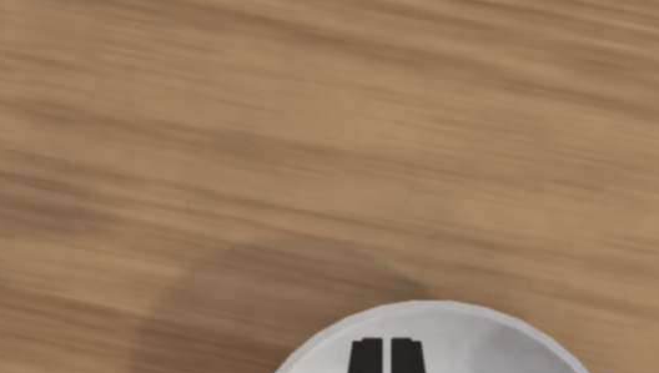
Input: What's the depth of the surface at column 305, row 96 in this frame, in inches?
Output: Roughly 7.9 in
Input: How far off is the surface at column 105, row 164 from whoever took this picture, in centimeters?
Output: Roughly 21.6 cm
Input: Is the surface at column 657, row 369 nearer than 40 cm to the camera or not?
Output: Yes
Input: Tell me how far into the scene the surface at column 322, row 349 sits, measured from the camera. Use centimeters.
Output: Roughly 18.9 cm
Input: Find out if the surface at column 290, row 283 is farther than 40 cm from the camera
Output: No
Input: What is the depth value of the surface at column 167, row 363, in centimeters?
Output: Roughly 22.2 cm
